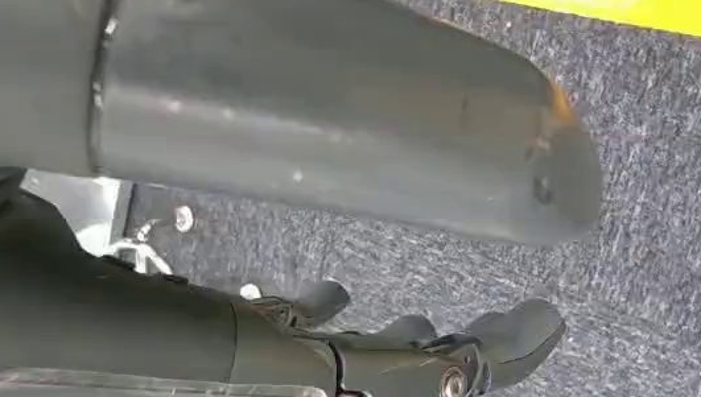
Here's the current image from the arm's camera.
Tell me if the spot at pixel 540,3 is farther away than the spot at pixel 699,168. Yes
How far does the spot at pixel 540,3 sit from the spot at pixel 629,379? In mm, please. 402mm
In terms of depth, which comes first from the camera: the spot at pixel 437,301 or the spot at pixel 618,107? The spot at pixel 618,107
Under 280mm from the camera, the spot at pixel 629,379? No
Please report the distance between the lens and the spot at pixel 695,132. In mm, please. 504mm
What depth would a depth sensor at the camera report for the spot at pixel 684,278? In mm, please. 519mm
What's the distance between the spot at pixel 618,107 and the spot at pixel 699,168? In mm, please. 95mm
